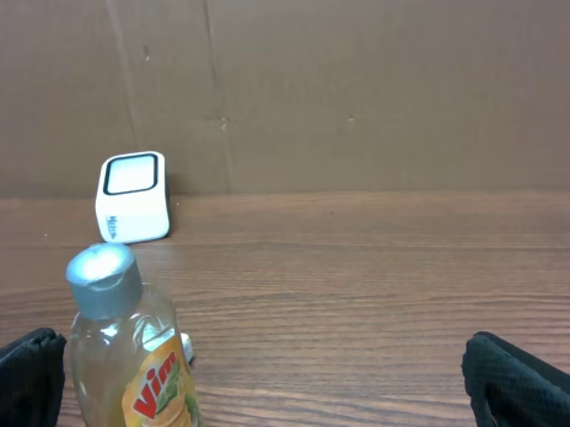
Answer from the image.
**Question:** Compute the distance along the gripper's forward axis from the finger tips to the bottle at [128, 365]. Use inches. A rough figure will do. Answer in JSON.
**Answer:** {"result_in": 3}

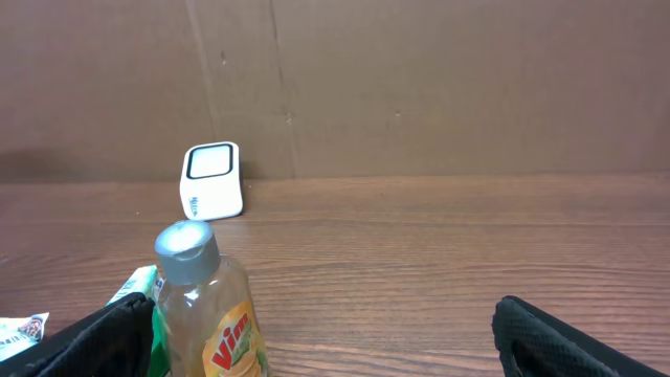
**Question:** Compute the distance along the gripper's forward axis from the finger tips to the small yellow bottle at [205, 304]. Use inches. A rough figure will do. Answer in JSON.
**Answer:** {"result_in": 3}

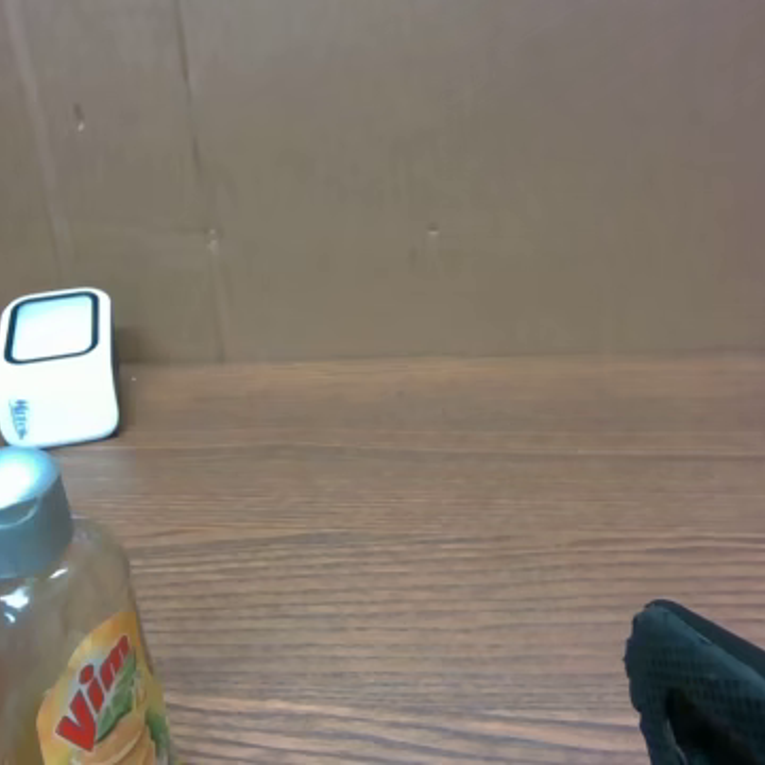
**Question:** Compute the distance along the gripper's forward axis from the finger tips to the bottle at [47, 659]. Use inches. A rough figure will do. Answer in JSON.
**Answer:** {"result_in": 3}

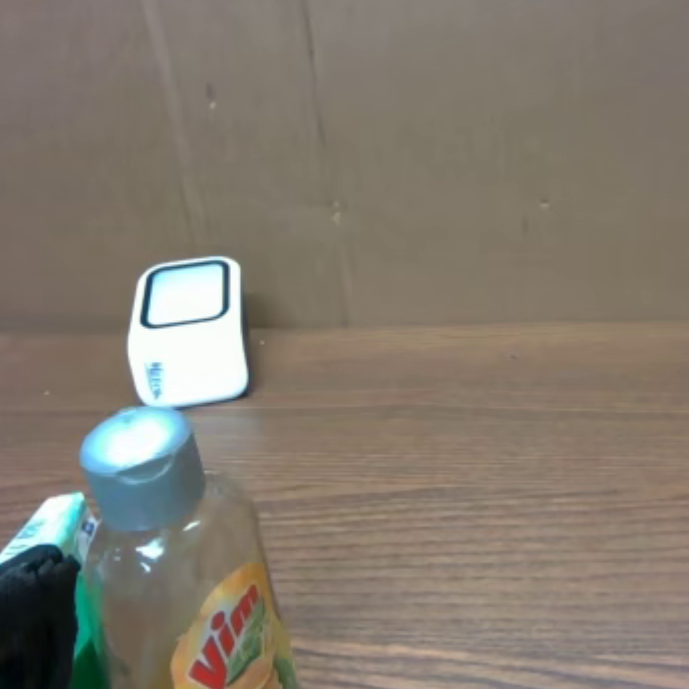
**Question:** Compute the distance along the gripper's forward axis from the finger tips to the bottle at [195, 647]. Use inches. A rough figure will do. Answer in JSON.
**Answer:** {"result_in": 3}

